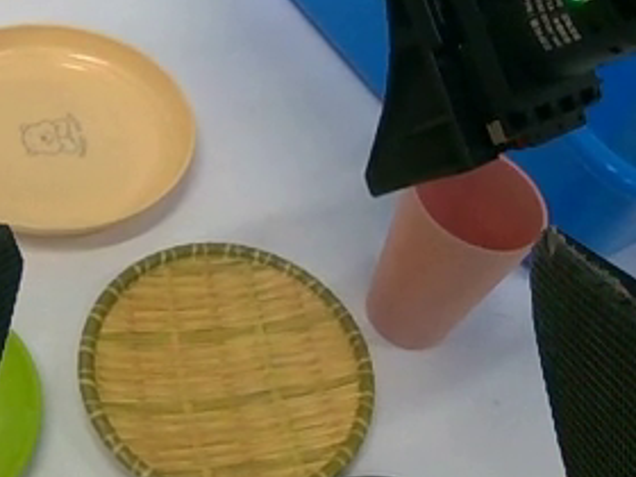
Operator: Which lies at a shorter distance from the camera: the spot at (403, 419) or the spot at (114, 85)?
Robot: The spot at (403, 419)
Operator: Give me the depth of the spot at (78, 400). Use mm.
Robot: 520 mm
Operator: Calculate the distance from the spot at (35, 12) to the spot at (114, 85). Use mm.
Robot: 107 mm
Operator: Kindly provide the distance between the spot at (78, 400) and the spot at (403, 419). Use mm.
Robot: 199 mm
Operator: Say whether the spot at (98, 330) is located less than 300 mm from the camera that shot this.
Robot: No
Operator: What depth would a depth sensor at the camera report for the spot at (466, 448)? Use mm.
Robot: 575 mm
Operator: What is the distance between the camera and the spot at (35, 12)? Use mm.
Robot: 709 mm
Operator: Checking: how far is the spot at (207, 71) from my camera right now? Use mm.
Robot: 725 mm
